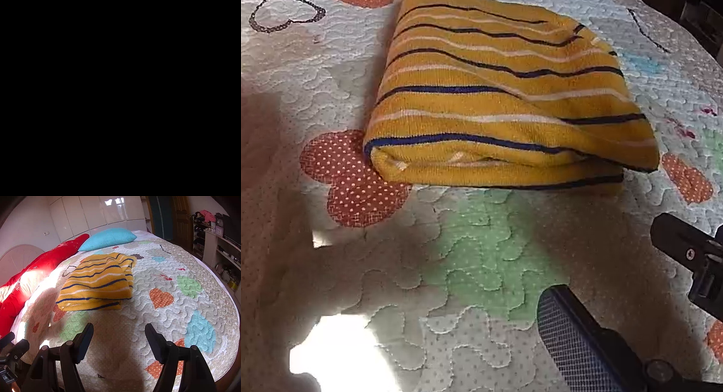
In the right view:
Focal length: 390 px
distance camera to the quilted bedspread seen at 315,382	16 centimetres
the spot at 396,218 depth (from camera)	24 centimetres
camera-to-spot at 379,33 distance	40 centimetres
